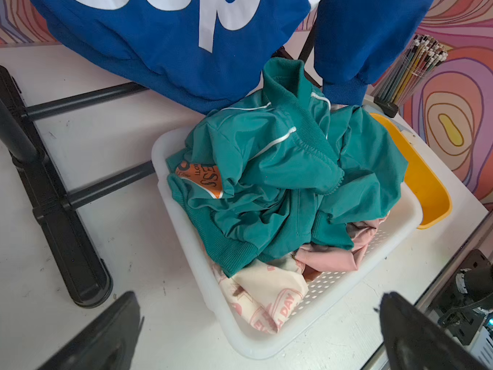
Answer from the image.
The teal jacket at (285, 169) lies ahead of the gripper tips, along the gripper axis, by 164 millimetres.
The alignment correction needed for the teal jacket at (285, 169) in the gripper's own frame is 30 millimetres right and 29 millimetres down.
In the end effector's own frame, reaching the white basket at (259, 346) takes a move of 2 millimetres right, 151 millimetres down and 69 millimetres forward.
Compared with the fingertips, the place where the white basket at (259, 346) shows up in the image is lower.
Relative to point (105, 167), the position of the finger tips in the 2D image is lower.
